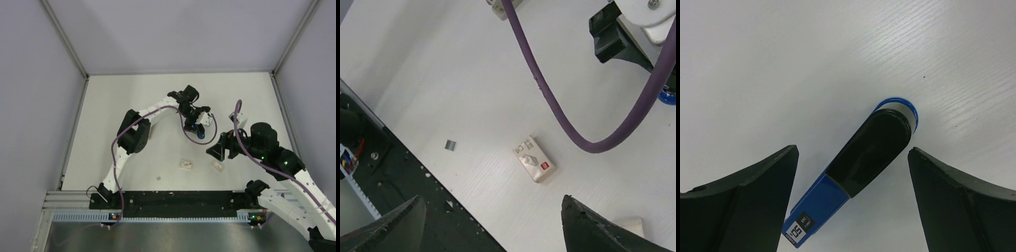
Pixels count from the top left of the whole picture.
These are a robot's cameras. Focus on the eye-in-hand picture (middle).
> What distance along the pointing axis separates the jaws from the small beige staple box at (x=534, y=158)?
0.159 m
> what depth is the tiny grey staple strip at (x=451, y=145) at
0.454 m
